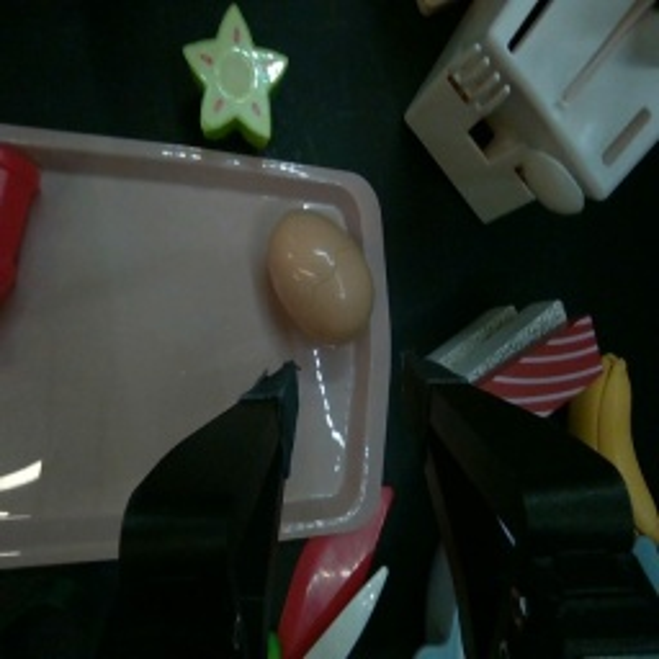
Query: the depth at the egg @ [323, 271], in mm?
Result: 184 mm.
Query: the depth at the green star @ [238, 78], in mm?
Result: 185 mm.
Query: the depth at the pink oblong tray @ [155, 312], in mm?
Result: 194 mm.
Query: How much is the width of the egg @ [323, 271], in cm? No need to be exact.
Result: 5 cm.
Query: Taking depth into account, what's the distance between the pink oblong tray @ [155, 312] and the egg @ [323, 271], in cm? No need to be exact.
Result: 8 cm.
